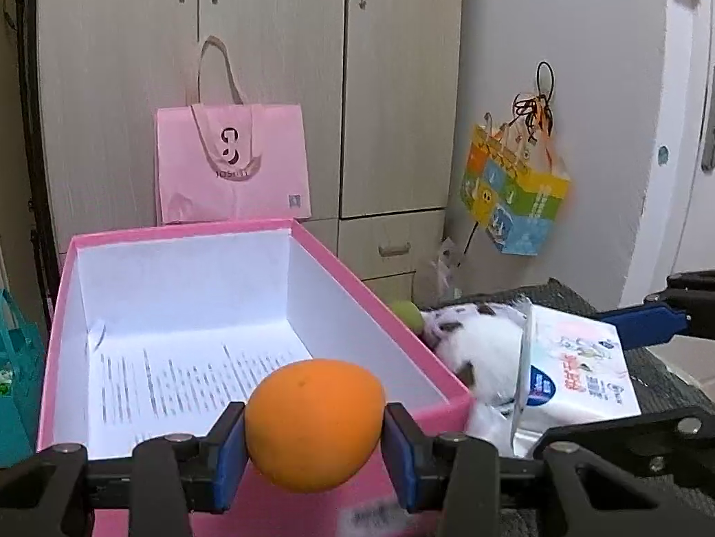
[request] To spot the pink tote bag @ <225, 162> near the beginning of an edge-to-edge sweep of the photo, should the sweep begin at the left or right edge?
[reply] left
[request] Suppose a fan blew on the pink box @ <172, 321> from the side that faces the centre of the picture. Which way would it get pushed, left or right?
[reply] left
